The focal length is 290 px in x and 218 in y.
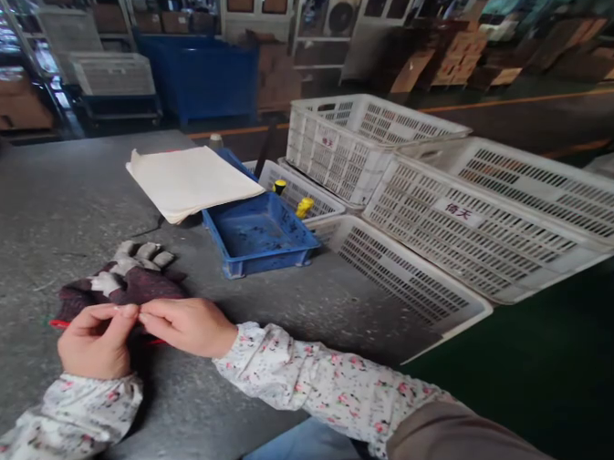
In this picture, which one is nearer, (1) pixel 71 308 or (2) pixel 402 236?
(1) pixel 71 308

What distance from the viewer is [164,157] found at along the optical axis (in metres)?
0.560

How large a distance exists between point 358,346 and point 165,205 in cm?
40.3

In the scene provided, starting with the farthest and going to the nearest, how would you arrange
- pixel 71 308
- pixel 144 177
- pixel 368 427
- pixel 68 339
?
1. pixel 144 177
2. pixel 71 308
3. pixel 368 427
4. pixel 68 339

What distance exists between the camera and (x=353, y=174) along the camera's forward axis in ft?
3.722

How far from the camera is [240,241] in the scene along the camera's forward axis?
1.602ft

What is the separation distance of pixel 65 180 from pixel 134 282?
0.454 m

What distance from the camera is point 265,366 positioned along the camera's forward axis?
0.833 feet

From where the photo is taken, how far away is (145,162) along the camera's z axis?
21.19 inches

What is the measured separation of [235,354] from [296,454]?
26.9 centimetres

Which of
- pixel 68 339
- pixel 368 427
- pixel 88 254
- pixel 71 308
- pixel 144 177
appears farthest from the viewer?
pixel 144 177

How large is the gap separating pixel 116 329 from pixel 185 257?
0.217 metres

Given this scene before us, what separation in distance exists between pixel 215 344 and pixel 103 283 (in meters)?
0.197

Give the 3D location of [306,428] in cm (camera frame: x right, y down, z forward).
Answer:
(0.1, 38.8, 37.5)

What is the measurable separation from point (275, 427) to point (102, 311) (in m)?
0.240

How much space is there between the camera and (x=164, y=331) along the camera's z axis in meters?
0.247

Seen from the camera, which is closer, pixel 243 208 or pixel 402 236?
pixel 243 208

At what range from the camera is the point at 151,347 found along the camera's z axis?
0.286m

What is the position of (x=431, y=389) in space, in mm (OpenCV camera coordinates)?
(117, 202, 271)

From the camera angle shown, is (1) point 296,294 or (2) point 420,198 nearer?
(1) point 296,294

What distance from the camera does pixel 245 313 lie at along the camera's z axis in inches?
14.32

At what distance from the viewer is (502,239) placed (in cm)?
81.0

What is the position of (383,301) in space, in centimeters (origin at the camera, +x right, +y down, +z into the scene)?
(11.0, 14.2, 43.7)
